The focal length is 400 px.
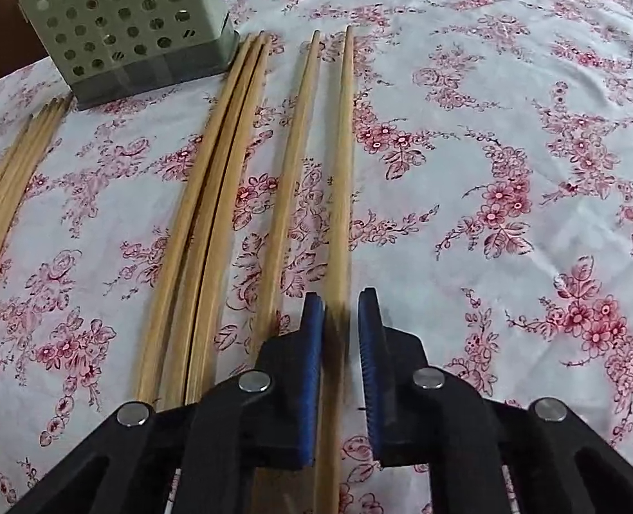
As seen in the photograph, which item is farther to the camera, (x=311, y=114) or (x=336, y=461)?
(x=311, y=114)

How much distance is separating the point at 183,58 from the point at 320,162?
12.8 cm

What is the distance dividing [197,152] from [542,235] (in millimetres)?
155

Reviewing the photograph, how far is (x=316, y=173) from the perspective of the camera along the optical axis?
0.17 m

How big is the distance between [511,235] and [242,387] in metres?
0.11

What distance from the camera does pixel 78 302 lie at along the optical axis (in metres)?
0.15

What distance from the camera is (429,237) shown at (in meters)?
0.14

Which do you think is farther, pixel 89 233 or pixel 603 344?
pixel 89 233

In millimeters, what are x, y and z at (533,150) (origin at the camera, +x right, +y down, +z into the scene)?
(96, -45, 152)

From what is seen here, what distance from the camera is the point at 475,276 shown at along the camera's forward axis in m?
0.13

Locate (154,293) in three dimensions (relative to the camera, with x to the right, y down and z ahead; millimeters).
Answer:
(-63, 16, 146)

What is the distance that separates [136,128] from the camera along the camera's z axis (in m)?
0.21

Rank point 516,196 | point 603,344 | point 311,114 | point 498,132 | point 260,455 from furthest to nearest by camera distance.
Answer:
1. point 311,114
2. point 498,132
3. point 516,196
4. point 603,344
5. point 260,455

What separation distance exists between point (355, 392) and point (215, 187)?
3.97 inches

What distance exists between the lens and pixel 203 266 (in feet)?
0.48

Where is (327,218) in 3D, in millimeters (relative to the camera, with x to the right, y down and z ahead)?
(4, -15, 151)

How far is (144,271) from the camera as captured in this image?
152 millimetres

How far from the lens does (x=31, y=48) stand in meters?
1.21

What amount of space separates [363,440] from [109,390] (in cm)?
9.1

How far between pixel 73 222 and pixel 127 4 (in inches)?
5.06

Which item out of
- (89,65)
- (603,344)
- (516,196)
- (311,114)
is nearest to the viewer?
(603,344)

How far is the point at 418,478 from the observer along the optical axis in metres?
0.10

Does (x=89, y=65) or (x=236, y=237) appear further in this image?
(x=89, y=65)
